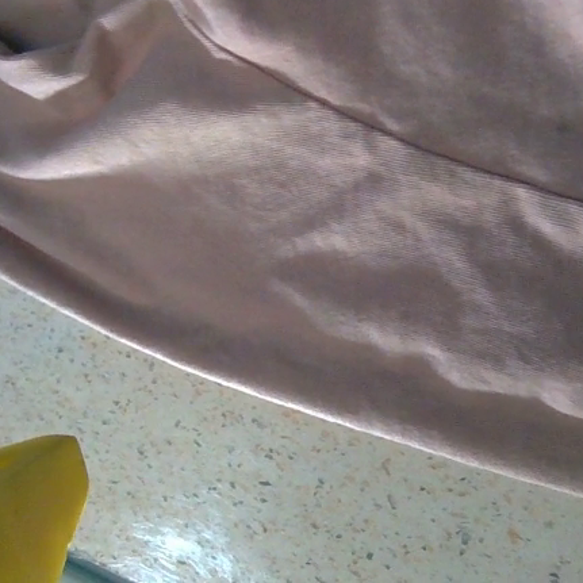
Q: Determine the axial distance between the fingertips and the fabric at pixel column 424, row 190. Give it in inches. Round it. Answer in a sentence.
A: The approach depth from the fingertips to the fabric is about 3 in.
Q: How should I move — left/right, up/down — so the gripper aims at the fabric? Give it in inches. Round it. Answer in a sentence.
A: The planar move that aligns the end effector with the fabric is 1 in right and 1 in up.
